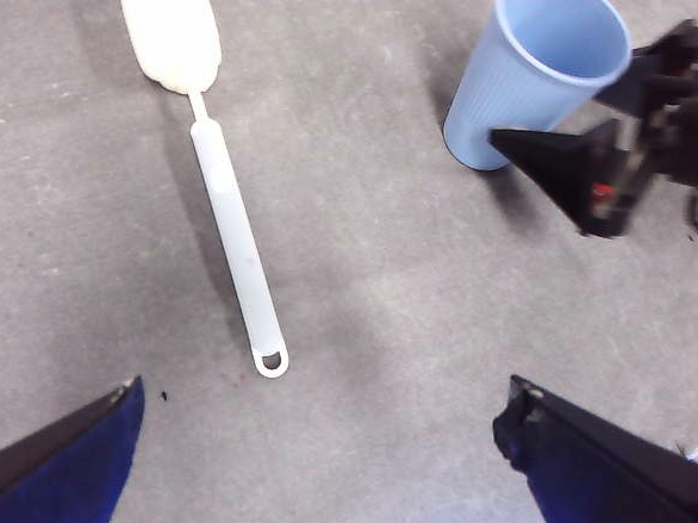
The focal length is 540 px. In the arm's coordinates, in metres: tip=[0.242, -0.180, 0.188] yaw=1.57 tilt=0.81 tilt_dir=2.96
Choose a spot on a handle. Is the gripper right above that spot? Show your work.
Handle: at (265, 336)
Going straight down, the gripper lands at: (267, 474)
Error right in the image: about -0.006 m
Error up in the image: about 0.072 m
Image right, in the arm's axes = (cos(yaw), sin(yaw)) = (cos(1.57), sin(1.57)) = (0.001, 1.000)
Image up, in the arm's axes = (-sin(yaw), cos(yaw)) = (-1.000, 0.001)
Move = error right * image right + error up * image up = -0.006 * (0.001, 1.000) + 0.072 * (-1.000, 0.001) = (-0.072, -0.006) m
Goal = tip + move = (0.242, -0.180) + (-0.072, -0.006) = (0.170, -0.186) m
Distance to move = sqrt((-0.072)^2 + (-0.006)^2) = 0.072 m
Lined up (within 0.02 m)? 0.072 >= 0.02, so no
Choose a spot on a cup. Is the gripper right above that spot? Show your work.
Cup: at (533, 92)
Going straight down, the gripper lands at: (267, 474)
Error right in the image: about 0.136 m
Error up in the image: about 0.200 m
Image right, in the arm's axes = (cos(yaw), sin(yaw)) = (cos(1.57), sin(1.57)) = (0.001, 1.000)
Image up, in the arm's axes = (-sin(yaw), cos(yaw)) = (-1.000, 0.001)
Move = error right * image right + error up * image up = 0.136 * (0.001, 1.000) + 0.200 * (-1.000, 0.001) = (-0.200, 0.136) m
Goal = tip + move = (0.242, -0.180) + (-0.200, 0.136) = (0.042, -0.044) m
Distance to move = sqrt((-0.200)^2 + 0.136^2) = 0.242 m
Lined up (within 0.02 m)? 0.242 >= 0.02, so no
